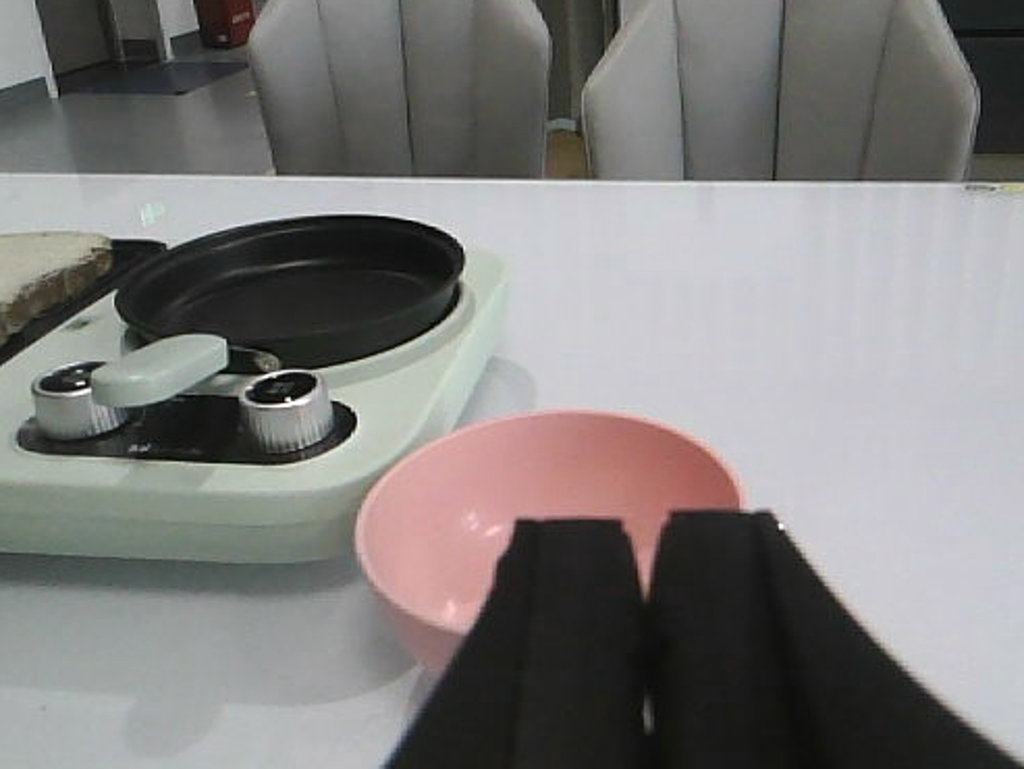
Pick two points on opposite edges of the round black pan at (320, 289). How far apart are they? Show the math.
Physical size ≈ 16.3 cm
Edge pixels: (119, 292), (457, 292)
Size in the image = 457 - 119 = 338 px
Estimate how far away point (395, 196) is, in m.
0.89
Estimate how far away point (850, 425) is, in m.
0.51
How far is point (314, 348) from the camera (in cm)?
44.5
